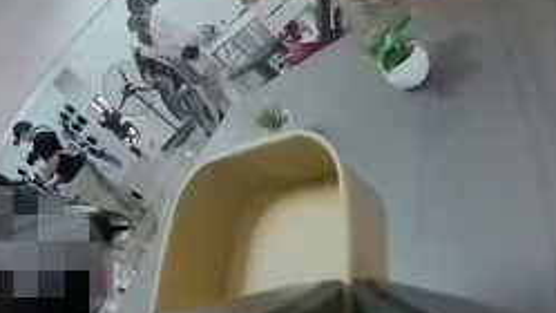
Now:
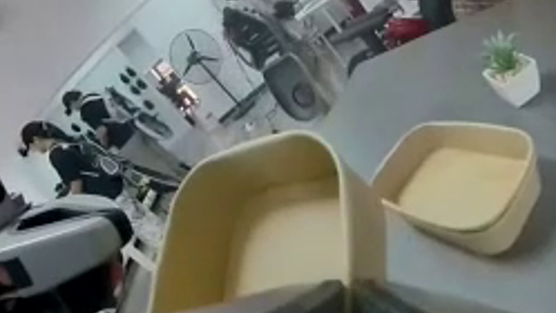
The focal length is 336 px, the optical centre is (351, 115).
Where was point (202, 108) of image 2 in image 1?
[143, 138]
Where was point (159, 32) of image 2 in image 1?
[91, 68]
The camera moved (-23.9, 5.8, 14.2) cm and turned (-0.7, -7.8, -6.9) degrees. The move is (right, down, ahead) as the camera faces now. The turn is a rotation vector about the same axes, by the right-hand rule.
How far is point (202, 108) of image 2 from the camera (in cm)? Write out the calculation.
Same point in image 1: (143, 138)
Lens distortion: too large to triangulate
Depth by eye: about 463.3 cm
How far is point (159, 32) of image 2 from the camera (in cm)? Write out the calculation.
Same point in image 1: (91, 68)
Lens distortion: too large to triangulate
Depth by eye: about 422.5 cm
